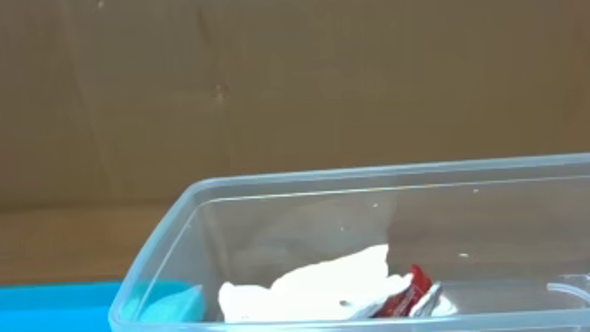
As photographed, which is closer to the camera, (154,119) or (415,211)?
(415,211)

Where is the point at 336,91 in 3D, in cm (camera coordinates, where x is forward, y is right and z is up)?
(59.3, 4.4, 7.6)

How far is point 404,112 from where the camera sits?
593 mm

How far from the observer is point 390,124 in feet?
1.968

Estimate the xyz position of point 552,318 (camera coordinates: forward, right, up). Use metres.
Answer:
(0.247, 0.117, -0.069)

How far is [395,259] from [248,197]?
0.410 ft

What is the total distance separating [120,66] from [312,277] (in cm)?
33.3

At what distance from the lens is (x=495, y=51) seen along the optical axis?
0.559m

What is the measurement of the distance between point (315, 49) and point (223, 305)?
0.285 m

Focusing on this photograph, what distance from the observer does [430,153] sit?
0.608 meters

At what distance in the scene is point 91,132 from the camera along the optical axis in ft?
2.116

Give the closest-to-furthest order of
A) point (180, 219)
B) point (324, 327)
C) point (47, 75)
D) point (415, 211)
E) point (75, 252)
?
point (324, 327), point (180, 219), point (415, 211), point (75, 252), point (47, 75)

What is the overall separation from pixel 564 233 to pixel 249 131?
0.337 m

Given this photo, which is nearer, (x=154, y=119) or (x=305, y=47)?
(x=305, y=47)

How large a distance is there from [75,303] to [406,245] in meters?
0.277

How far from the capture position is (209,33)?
1.916ft

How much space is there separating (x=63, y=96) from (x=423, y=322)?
1.676 feet

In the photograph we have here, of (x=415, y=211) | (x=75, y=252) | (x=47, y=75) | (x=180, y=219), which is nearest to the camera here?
(x=180, y=219)

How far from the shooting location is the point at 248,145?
62.9cm

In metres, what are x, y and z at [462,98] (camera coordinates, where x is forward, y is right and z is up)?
(0.580, 0.171, 0.069)

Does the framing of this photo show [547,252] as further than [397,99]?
No

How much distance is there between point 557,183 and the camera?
1.306 feet

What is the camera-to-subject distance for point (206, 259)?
1.382ft
